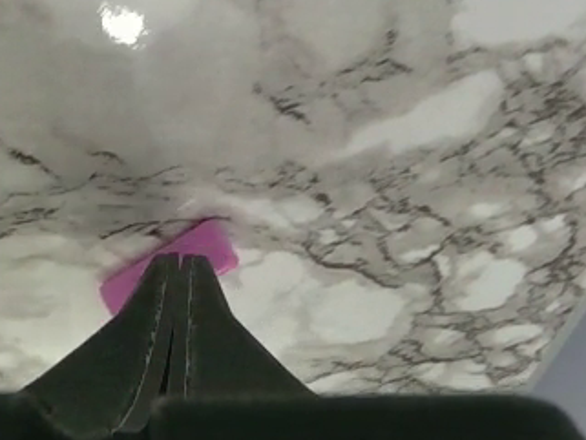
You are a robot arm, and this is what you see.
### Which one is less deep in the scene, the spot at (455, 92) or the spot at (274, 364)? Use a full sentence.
In the depth comparison of the spot at (455, 92) and the spot at (274, 364), the closer one is the spot at (274, 364).

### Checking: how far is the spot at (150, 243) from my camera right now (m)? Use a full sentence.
In camera coordinates, the spot at (150, 243) has a depth of 0.161 m.

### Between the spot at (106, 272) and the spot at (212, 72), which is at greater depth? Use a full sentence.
Checking the spot at (106, 272) against the spot at (212, 72), the farther from the camera turns out to be the spot at (106, 272).

